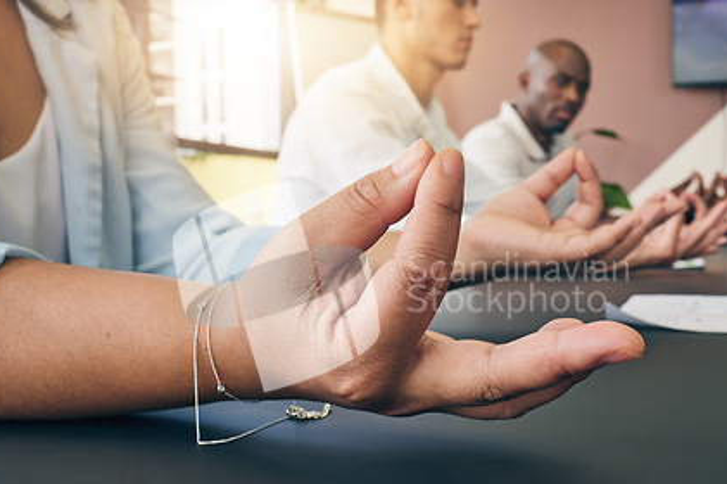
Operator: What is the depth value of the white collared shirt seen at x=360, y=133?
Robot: The depth of the white collared shirt seen at x=360, y=133 is 204.6 centimetres.
